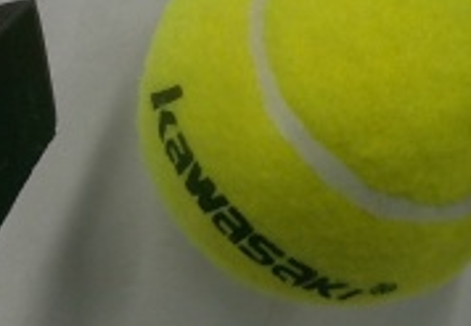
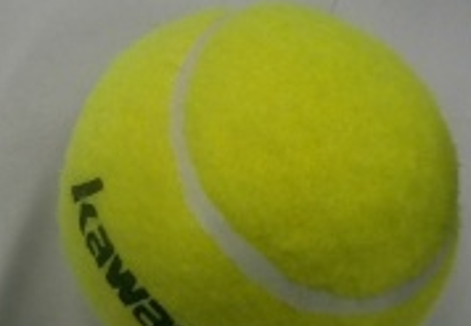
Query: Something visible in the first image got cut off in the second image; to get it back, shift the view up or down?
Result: down
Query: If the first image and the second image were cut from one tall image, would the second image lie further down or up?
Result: up
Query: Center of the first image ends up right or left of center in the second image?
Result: left
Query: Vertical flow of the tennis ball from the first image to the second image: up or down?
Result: down
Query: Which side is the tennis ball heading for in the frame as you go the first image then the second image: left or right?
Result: left
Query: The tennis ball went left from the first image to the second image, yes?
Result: yes
